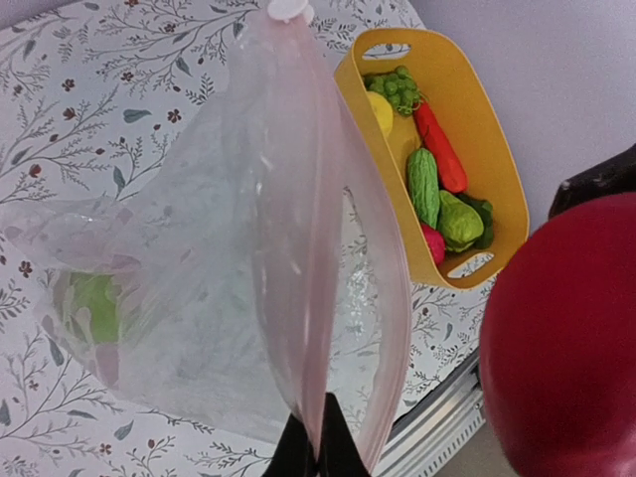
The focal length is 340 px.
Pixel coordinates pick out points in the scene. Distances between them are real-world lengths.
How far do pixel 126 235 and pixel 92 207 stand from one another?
1.94 inches

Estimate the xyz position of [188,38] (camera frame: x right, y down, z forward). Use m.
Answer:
(-0.160, -0.248, 0.361)

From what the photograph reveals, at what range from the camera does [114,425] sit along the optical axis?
0.909 feet

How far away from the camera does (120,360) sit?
0.31 meters

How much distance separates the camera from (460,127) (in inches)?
17.64

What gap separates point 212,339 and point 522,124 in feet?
2.02

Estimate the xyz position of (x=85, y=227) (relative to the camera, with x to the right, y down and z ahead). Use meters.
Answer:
(-0.243, -0.008, 0.304)

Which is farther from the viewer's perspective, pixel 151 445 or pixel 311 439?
pixel 151 445

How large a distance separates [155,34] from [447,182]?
443 millimetres

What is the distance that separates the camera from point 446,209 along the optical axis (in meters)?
0.43

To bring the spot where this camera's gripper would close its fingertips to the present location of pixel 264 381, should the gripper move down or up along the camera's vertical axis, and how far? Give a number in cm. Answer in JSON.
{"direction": "down", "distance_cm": 11.5}

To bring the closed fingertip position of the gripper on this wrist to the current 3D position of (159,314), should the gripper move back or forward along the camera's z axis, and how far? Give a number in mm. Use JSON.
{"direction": "forward", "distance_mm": 248}

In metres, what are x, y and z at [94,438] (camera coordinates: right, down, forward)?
(-0.236, 0.220, 0.265)

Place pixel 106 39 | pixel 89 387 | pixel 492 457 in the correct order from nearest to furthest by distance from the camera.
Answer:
pixel 89 387
pixel 106 39
pixel 492 457

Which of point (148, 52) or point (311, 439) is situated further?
point (148, 52)

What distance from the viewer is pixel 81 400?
0.27 m

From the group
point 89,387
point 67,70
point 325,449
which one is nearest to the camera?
point 325,449

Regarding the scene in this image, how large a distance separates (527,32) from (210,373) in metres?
0.70

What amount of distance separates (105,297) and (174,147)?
0.596 feet

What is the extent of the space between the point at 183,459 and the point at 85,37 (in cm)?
51.4

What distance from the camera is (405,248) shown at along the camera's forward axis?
0.35m

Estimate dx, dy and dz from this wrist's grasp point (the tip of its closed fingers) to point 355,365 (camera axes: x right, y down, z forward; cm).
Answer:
(4.7, 10.2, 28.3)

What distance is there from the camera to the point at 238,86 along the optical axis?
37.5 cm

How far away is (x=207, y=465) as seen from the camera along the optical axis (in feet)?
1.01

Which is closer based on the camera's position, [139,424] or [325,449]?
[325,449]

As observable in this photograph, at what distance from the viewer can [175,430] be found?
303 millimetres

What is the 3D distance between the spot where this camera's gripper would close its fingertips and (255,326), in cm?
28.5
